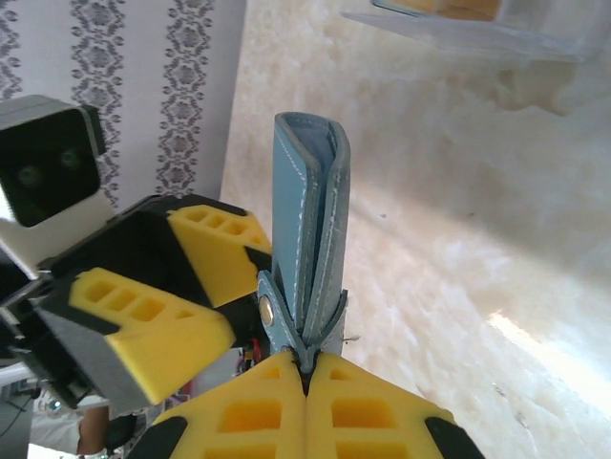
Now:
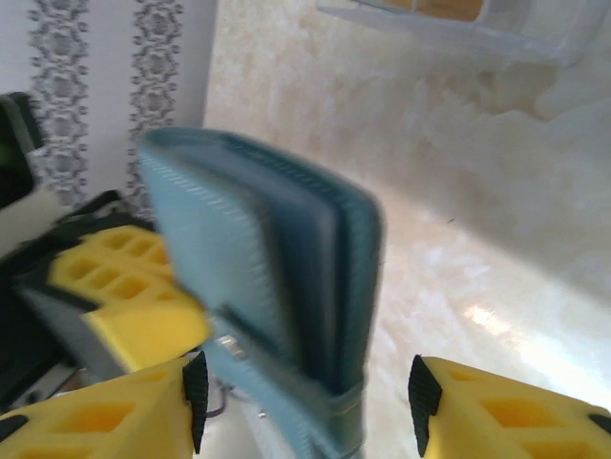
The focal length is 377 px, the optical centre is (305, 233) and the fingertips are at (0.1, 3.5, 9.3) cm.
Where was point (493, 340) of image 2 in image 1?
[512, 331]
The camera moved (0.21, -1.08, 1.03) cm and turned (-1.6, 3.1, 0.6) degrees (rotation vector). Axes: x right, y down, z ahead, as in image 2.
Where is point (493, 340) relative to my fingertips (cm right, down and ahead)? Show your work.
Same point in image 1: (512, 331)
Lens distortion: small
With the camera's turn undone = (512, 331) rotated by (1.6, -3.1, -0.6) degrees = (486, 315)
Shift in y = 315 - 340 = -25 px
Pixels from centre = 315 - 233 = 82 px
Depth = (focal length · move down - pixels from centre · move ahead) / shift = (377 · (-1.08) - 82 · 1.03) / (-25) = (-407.16 - 84.46) / (-25) = -491.62 / (-25) = 19.7 cm
Right of the camera = (x - centre x) · depth / focal length = (493 - 305) · 19.7 / 377 = 9.8 cm
Down from the camera = (y - centre y) · depth / focal length = (340 - 233) · 19.7 / 377 = 5.6 cm
From the fingertips = (right, down, depth) - fingertips = (9.8, 5.6, 19.7) - (0.1, 3.5, 9.3) = (9.7, 2.1, 10.4) cm
Would closing now pinch that exact spot? no
